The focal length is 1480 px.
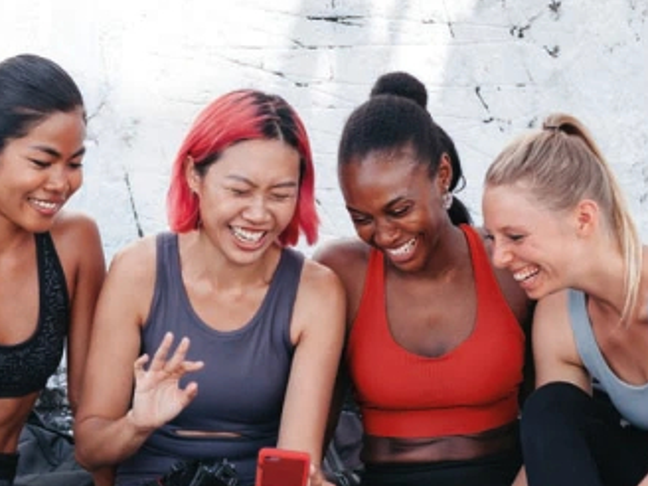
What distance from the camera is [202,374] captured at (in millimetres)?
3412

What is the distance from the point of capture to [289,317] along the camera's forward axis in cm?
341

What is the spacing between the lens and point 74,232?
11.6ft

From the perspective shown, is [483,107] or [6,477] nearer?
[6,477]

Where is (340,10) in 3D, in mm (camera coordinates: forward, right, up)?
(4530, 50, 704)

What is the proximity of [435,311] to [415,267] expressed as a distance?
0.12 metres

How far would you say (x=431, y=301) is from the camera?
3.55 m

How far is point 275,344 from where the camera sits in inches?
134

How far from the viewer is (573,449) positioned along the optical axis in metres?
3.19

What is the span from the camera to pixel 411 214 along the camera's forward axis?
3327 millimetres

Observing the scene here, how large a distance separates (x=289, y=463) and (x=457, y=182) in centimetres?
94

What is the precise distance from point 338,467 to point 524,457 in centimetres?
71

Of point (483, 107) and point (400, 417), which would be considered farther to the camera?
point (483, 107)

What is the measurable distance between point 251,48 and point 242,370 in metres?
1.46

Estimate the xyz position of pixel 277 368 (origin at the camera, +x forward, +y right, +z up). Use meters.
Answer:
(3.40, -0.11, -0.29)

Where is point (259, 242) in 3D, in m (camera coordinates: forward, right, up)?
(3.29, -0.14, 0.00)

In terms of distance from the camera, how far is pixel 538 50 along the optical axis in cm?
455

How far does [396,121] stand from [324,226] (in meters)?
1.39

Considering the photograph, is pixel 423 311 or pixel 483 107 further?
pixel 483 107

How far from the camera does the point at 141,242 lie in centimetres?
350

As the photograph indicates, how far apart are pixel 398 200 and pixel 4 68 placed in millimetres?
943
